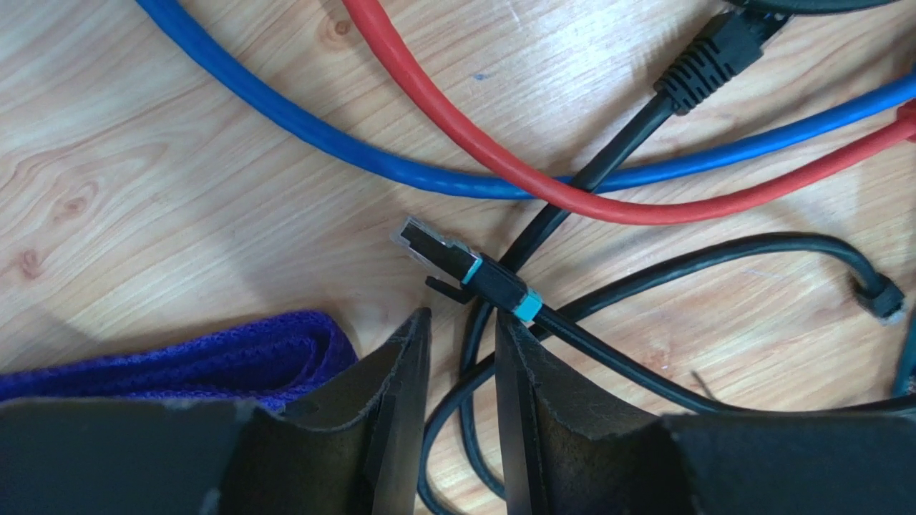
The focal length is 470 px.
Query: If this photo were flipped vertically, which side would the black-cabled plug located at column 882, row 302 be on, right or left?
Result: right
Query: Which way, left or right, should you tell someone standing behind the camera and facing the same way to turn so the black-cabled plug located at column 882, row 302 is straight ahead?
Result: right
